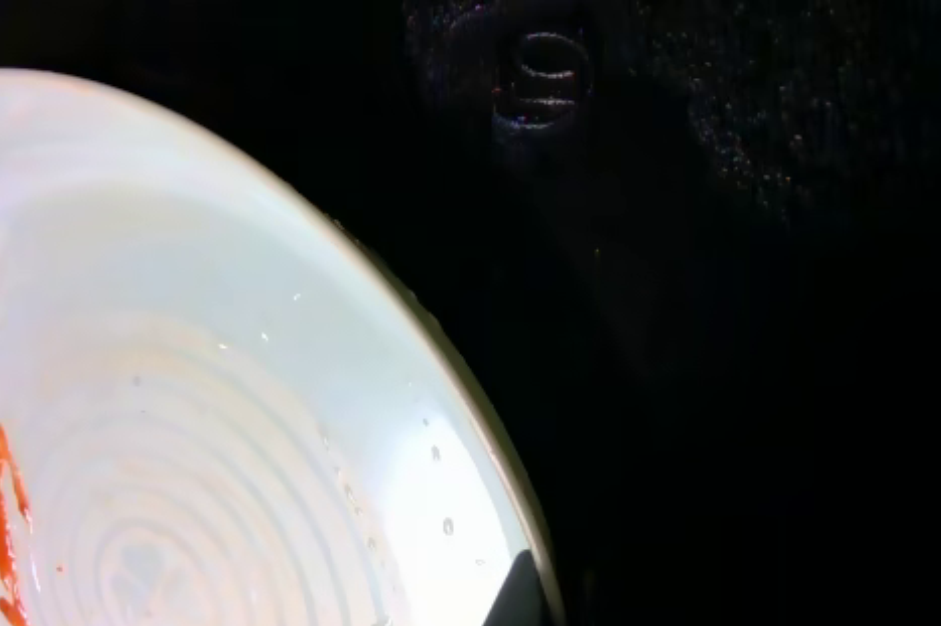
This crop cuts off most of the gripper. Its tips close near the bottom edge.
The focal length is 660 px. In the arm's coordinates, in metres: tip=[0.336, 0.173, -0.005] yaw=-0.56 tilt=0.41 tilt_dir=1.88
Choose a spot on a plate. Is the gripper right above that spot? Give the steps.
Plate: pixel (226, 522)
Where the gripper would land: (559, 583)
Gap right in the image: about -0.061 m
Gap up in the image: about 0.002 m
Image right, in the arm's axes = (cos(yaw), sin(yaw)) = (cos(-0.56), sin(-0.56)) = (0.847, -0.531)
Image up, in the arm's axes = (-sin(yaw), cos(yaw)) = (0.531, 0.847)
Move = gap right * image right + gap up * image up = -0.061 * (0.847, -0.531) + 0.002 * (0.531, 0.847) = (-0.051, 0.034) m
Goal = tip + move = (0.336, 0.173) + (-0.051, 0.034) = (0.285, 0.207) m
Length of the move = sqrt((-0.051)^2 + 0.034^2) = 0.061 m
Lined up (within 0.02 m)? 0.061 >= 0.02, so no
